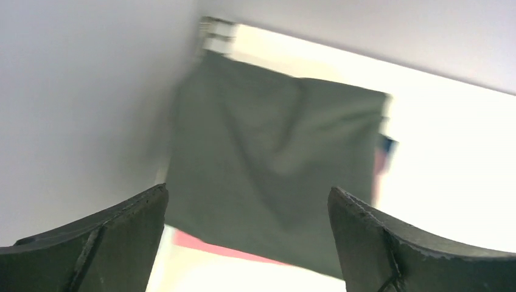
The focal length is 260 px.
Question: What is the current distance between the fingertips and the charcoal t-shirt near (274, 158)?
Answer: 13.1 cm in a straight line.

